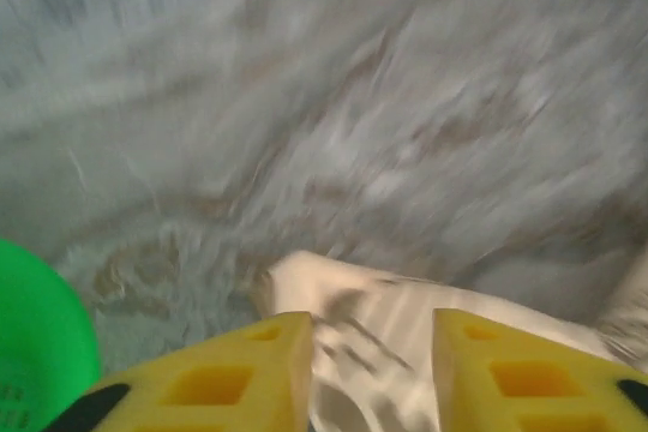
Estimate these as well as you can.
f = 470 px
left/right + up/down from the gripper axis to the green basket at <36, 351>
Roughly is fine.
left: 12 centimeters, then down: 7 centimeters

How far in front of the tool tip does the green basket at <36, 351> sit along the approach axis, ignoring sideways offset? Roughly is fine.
approximately 5 centimeters

